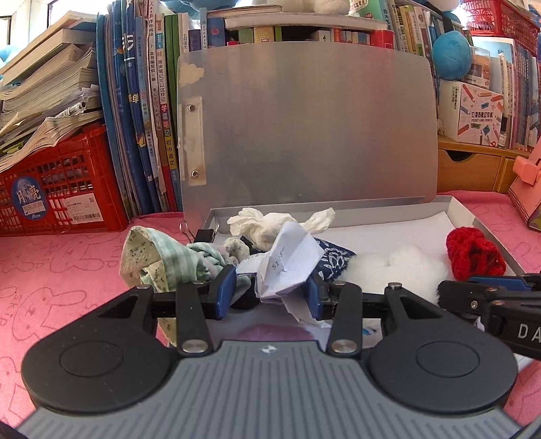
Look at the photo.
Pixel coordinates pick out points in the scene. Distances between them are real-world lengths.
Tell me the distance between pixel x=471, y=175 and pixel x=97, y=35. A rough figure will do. 56 centimetres.
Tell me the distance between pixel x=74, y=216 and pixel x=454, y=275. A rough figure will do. 46 centimetres.
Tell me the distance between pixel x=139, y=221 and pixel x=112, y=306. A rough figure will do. 26 centimetres.
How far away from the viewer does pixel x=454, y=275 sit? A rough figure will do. 18 centimetres.
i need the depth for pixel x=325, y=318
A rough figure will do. 10 centimetres.
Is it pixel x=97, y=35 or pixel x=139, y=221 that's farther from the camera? Pixel x=139, y=221.
